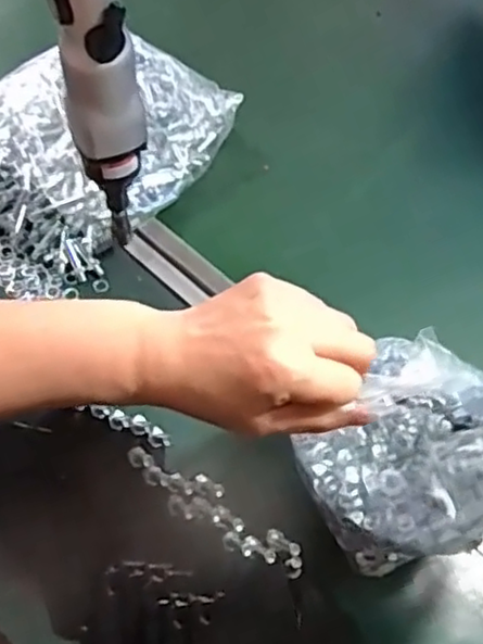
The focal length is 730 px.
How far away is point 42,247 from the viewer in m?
0.610

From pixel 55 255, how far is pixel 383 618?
377mm

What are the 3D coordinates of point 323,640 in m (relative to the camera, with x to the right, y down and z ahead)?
(0.056, 0.217, 0.493)

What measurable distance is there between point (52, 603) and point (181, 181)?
36.6 centimetres

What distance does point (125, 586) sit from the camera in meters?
0.473

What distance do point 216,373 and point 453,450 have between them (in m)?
0.176

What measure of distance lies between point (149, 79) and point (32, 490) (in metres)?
0.389

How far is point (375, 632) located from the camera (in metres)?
0.499

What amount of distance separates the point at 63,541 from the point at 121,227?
0.818ft

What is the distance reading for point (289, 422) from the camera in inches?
14.27

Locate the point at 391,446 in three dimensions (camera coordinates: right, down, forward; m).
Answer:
(0.093, 0.078, 0.458)

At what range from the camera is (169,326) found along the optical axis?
0.373 metres

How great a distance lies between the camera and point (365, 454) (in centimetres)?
46.4

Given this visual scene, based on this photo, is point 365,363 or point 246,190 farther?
point 246,190

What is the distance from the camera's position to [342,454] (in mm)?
459

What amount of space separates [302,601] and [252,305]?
250mm

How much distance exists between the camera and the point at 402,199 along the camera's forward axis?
0.713m

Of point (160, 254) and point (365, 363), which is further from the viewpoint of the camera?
point (160, 254)

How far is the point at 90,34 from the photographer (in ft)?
1.362

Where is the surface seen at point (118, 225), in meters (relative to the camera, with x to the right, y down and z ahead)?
(-0.100, -0.078, 0.593)

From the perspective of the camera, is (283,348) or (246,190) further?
(246,190)
